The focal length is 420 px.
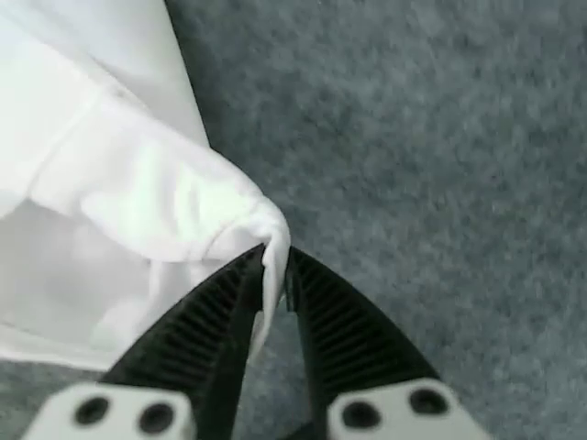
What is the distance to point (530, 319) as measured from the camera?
8.48 inches

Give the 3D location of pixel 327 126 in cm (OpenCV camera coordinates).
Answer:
(1.7, -3.8, 17.8)

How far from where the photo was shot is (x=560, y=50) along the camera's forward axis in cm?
17.6

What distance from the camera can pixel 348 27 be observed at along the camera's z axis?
167mm

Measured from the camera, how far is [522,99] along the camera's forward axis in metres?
0.181

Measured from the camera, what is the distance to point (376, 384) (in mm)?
82

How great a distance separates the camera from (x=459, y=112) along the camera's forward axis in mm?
180

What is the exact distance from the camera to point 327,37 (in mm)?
168

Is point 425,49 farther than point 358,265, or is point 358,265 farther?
point 358,265

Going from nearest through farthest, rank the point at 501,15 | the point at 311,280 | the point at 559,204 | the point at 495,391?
the point at 311,280 < the point at 501,15 < the point at 559,204 < the point at 495,391

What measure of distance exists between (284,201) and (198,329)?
0.327ft

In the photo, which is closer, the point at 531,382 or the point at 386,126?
the point at 386,126

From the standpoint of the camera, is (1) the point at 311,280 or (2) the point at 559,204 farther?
(2) the point at 559,204

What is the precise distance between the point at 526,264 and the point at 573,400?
9.8cm

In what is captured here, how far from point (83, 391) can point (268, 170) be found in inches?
4.76

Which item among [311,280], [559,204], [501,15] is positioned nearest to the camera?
[311,280]

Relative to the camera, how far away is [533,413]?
9.27 inches

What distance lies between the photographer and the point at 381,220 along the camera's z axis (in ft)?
0.633

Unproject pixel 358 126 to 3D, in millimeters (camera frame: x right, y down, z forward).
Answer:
(30, -37, 179)

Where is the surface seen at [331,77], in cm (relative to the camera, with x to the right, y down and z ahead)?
(1.8, -5.6, 17.2)

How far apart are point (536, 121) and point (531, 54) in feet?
0.094

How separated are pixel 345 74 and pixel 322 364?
0.407 feet

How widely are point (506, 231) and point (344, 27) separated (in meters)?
0.121
